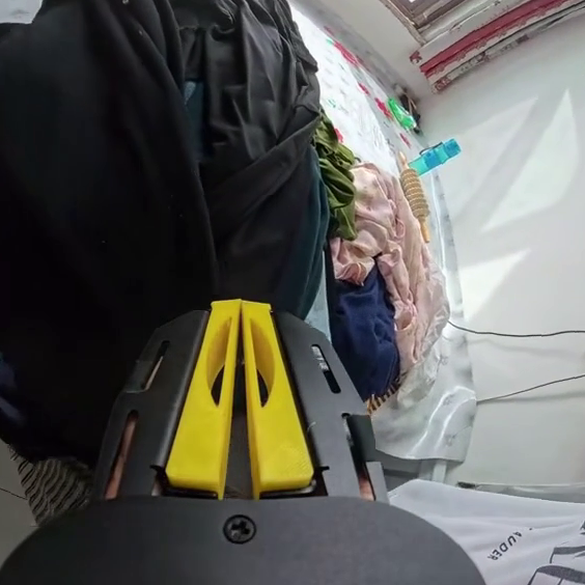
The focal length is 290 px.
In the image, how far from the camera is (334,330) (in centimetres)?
43.4

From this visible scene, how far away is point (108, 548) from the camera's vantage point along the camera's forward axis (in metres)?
0.034

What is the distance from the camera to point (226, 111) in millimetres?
221

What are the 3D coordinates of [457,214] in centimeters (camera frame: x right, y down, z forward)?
(72.3, -33.7, 114.9)

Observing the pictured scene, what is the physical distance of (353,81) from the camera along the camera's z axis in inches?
44.02

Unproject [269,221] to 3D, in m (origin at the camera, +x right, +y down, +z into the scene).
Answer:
(-0.020, -0.063, 0.255)

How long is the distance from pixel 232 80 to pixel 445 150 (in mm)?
1131

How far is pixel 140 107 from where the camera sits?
0.484ft

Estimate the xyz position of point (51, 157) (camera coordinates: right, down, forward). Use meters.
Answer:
(-0.138, -0.083, 0.123)

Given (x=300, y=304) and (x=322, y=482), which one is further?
(x=300, y=304)

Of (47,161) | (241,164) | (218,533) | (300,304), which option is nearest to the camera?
(218,533)

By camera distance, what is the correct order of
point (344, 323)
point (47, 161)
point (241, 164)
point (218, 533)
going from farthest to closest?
point (344, 323) > point (241, 164) > point (47, 161) > point (218, 533)

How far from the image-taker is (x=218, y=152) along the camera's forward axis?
0.209 metres

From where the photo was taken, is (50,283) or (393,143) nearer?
(50,283)

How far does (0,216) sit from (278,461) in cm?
19.3

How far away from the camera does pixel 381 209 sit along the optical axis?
0.580 metres

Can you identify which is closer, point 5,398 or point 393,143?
point 5,398

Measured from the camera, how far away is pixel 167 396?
7.3 centimetres

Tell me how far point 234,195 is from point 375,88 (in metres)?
1.578

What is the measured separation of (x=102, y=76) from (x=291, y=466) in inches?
8.96

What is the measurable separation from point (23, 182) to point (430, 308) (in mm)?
663

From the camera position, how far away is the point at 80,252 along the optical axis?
0.473ft

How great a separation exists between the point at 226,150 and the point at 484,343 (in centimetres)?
96.6
